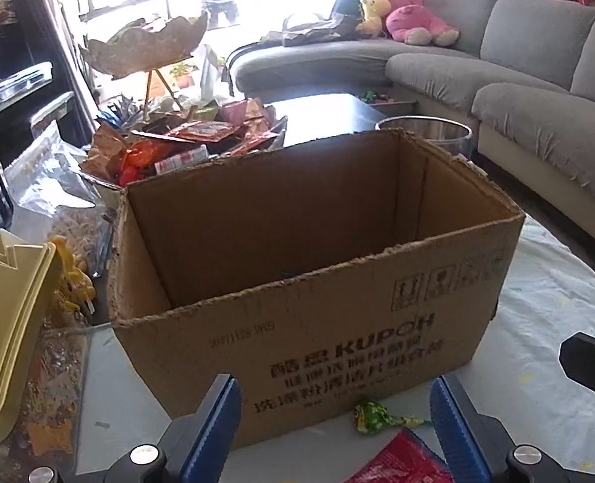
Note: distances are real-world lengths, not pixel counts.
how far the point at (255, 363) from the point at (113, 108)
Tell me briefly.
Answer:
Approximately 32.3 inches.
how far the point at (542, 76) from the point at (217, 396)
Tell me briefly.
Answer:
Approximately 74.3 inches.
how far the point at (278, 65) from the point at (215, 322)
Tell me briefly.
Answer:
Approximately 69.5 inches.
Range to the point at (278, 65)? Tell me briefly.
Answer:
Approximately 66.5 inches.
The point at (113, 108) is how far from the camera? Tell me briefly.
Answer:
Depth: 30.9 inches.
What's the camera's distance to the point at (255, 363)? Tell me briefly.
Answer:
Estimated at 7.4 inches.
